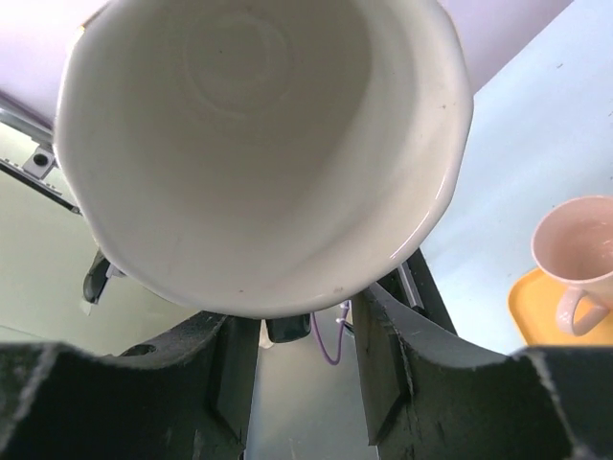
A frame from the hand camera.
Is the spot at (375, 275) nearer to the camera than the pink mug at pixel (578, 257), or the other way round? Reply in plain English.
The spot at (375, 275) is in front.

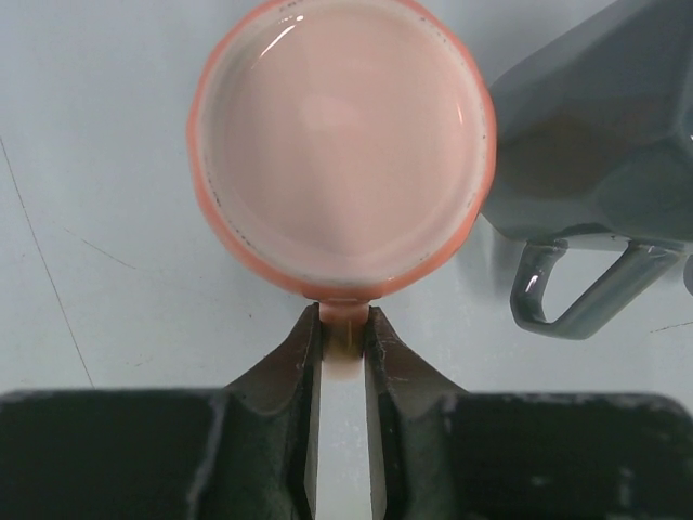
Is the spot at (301, 459) nearer to the camera than the grey mug at pixel (606, 130), or the other way round? Reply in plain English.
The spot at (301, 459) is in front.

